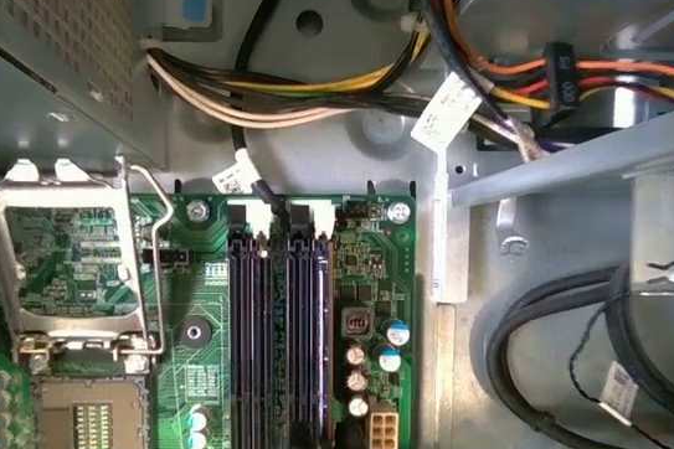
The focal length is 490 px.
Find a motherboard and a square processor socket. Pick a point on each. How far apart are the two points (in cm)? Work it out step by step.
Motherboard: at (102, 347), depth: about 17.3 cm
Square processor socket: at (91, 422), depth: about 17.9 cm
Gap in the image plane: about 2.9 cm
Depth gap = 17.9 - 17.3 = 0.6 cm
Distance = sqrt(gap in the image plane^2 + depth gap^2) = sqrt(2.9^2 + 0.6^2) = 3.0 cm
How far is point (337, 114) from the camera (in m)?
0.185
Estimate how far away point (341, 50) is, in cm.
18.3
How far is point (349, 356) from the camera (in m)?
0.169
